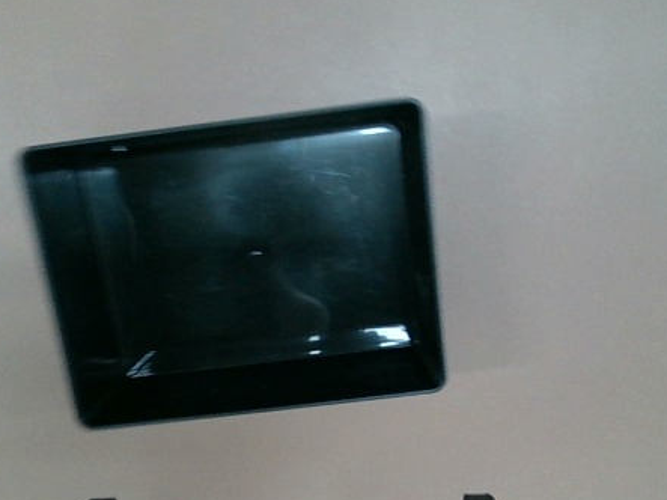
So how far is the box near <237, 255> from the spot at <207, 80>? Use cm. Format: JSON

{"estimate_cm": 16.3}

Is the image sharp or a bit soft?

The image is a bit soft and slightly blurry.

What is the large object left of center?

It is an empty black rectangular tray.

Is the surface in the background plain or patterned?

The background surface is plain, with no obvious pattern.

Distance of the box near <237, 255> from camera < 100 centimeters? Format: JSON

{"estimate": true}

